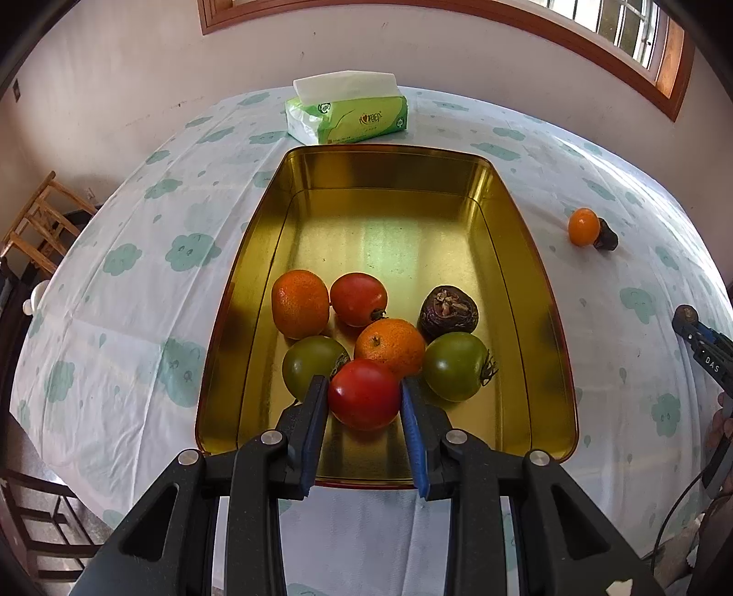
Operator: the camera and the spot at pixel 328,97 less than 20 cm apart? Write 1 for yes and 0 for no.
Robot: 0
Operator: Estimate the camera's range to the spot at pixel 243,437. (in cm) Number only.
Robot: 14.0
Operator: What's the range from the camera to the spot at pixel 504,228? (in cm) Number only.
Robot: 18.9
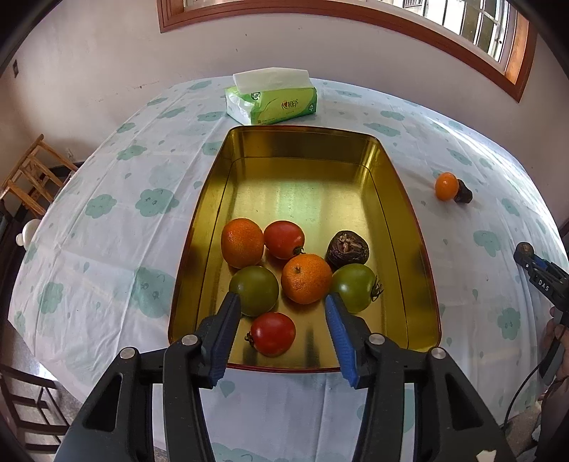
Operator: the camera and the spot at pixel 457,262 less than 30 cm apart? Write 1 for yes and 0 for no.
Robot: 1
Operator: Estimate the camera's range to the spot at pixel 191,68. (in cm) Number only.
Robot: 63.1
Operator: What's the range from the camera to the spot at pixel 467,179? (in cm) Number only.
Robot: 27.8
